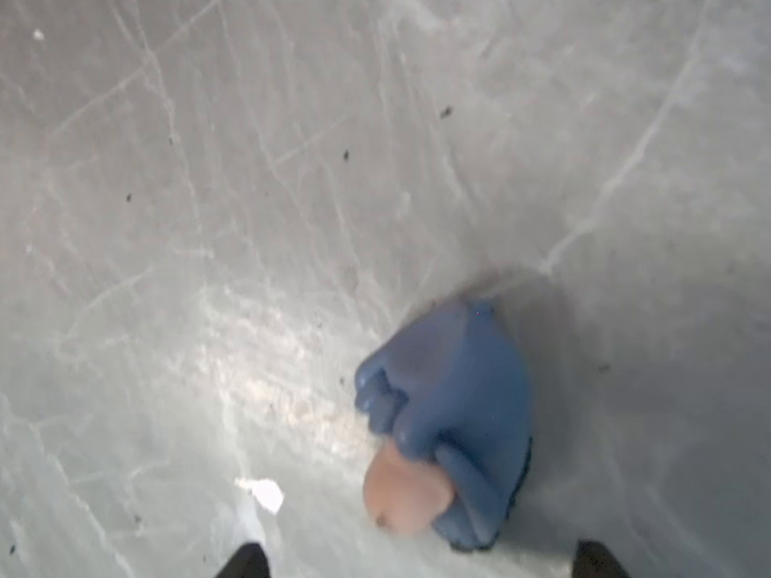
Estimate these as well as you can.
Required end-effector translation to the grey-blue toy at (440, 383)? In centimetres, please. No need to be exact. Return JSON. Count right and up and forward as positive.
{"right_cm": 0, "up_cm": 3, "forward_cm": 2}
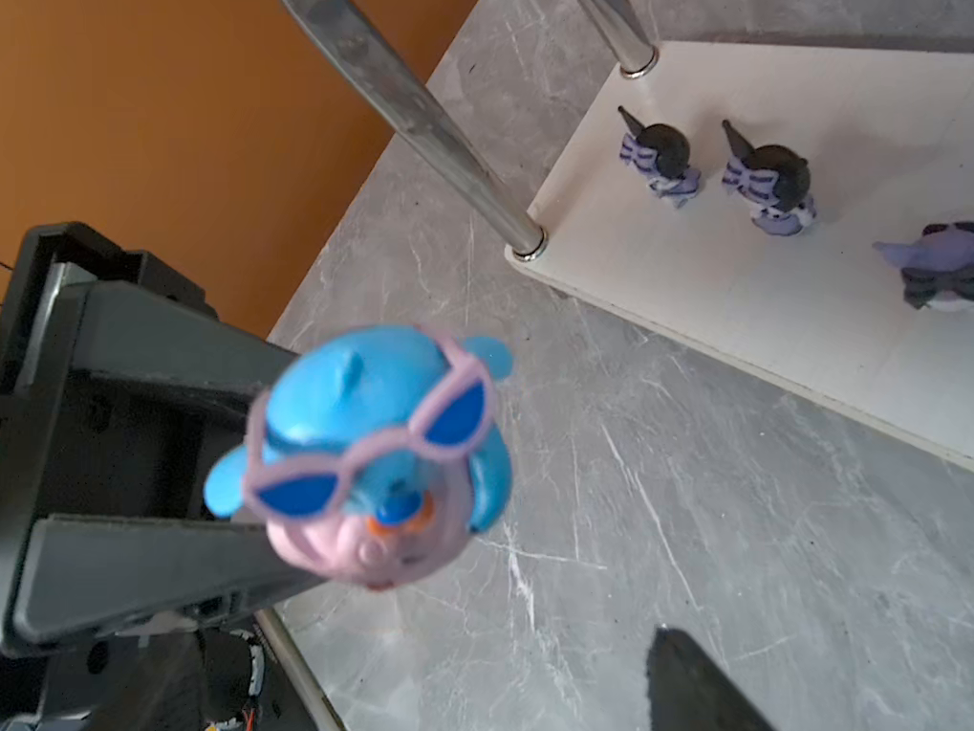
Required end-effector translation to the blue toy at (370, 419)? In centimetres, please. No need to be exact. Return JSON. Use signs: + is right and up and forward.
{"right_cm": -1, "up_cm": 4, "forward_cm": 1}
